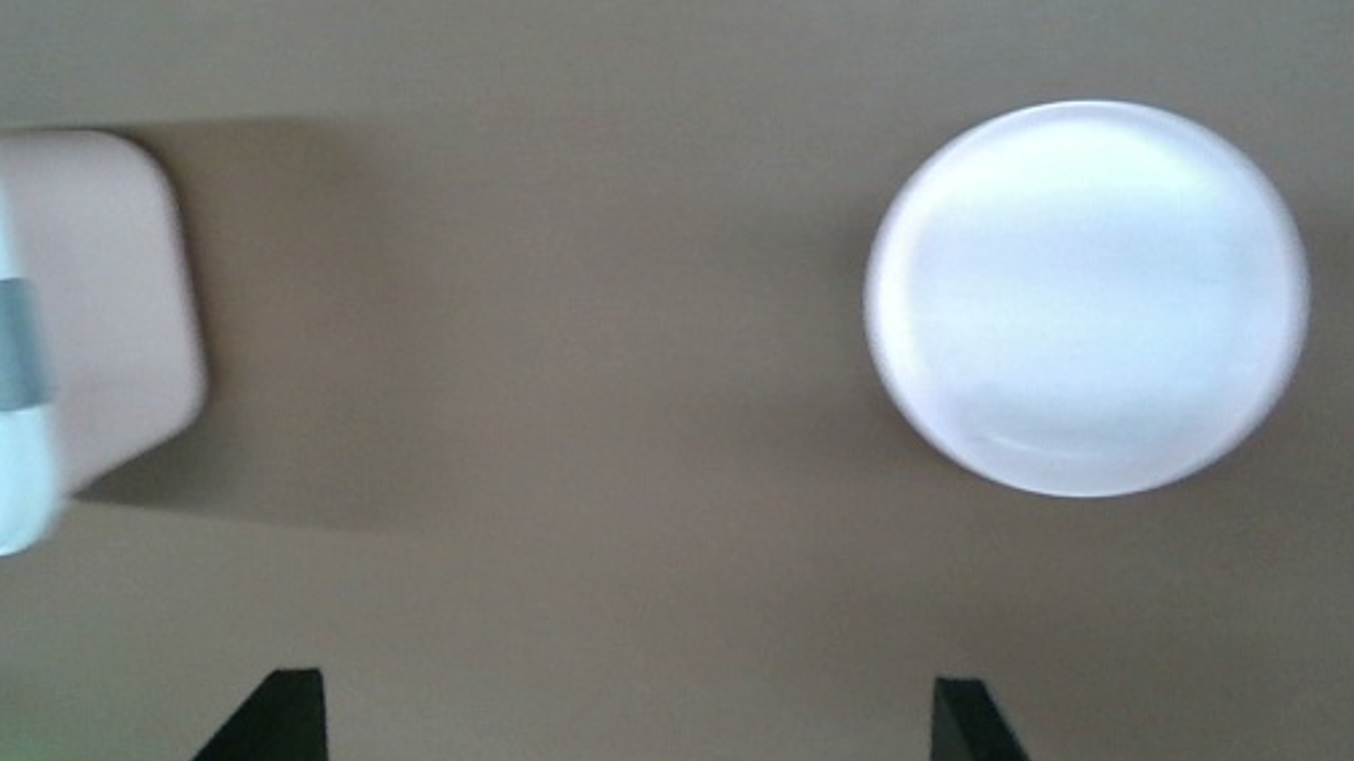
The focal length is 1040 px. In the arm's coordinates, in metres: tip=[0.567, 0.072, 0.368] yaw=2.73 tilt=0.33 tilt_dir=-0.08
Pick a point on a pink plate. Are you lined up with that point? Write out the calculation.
Pink plate: pixel (1085, 297)
Where the gripper would land: (907, 290)
Gap right in the picture ≈ 0.082 m
Gap up in the picture ≈ 0.001 m
Picture right, in the arm's axes = (cos(yaw), sin(yaw)) = (cos(2.73), sin(2.73)) = (-0.916, 0.400)
Picture up, in the arm's axes = (-sin(yaw), cos(yaw)) = (-0.400, -0.916)
Move = gap right × picture right + gap up × picture up = 0.082 × (-0.916, 0.400) + 0.001 × (-0.400, -0.916) = (-0.076, 0.032) m
New position = tip + move = (0.567, 0.072) + (-0.076, 0.032) = (0.491, 0.104) m
Distance to move = √((-0.076)² + 0.032²) = 0.082 m
Lined up (within 0.02 m)? 0.082 ≥ 0.02, so no
